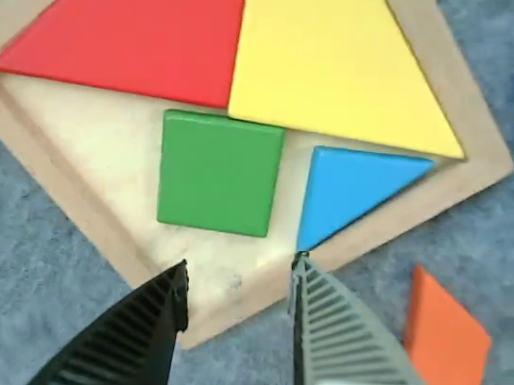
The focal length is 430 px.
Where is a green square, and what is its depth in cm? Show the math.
Position in the image: (220, 172)
Edges: (160, 164), (274, 182)
Size in pixels = √((274 − 160)² + (182 − 164)²) = 115 px
Physical size ≈ 3.5 cm
Depth = focal length × physical size / size in pixels = 430 × 3.5 / 115 = 13.1 cm
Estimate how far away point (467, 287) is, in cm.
14.7
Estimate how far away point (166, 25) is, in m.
0.11
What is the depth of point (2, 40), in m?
0.12
